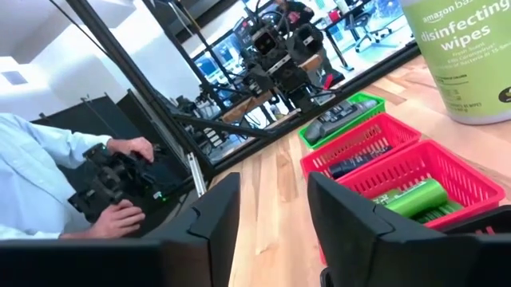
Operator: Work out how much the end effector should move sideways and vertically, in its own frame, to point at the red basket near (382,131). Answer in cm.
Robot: right by 19.2 centimeters, then down by 7.3 centimeters
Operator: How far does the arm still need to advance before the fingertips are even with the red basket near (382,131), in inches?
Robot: 11.6 inches
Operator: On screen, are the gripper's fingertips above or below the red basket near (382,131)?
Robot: below
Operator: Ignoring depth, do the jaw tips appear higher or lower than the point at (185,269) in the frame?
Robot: higher
